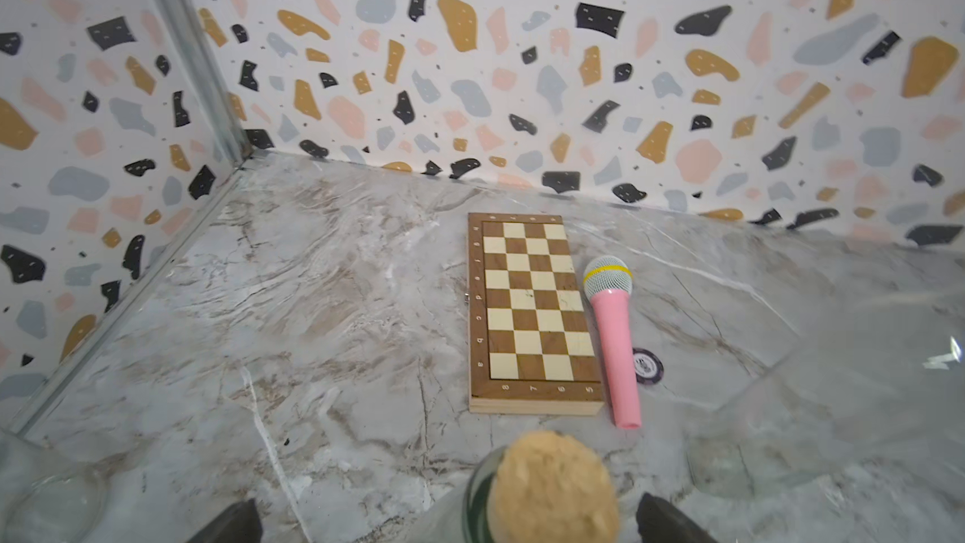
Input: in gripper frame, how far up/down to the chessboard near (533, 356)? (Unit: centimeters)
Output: Down: 11.8 cm.
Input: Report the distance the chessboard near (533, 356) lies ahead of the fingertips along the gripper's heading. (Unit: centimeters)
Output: About 23.9 cm.
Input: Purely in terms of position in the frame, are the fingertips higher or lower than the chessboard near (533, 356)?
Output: Lower.
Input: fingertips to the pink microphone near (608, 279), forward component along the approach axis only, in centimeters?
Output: About 30.5 cm.
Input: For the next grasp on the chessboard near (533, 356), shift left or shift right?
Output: Right.
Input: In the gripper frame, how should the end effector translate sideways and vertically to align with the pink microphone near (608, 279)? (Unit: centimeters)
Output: Right: 16.8 cm, down: 7.1 cm.
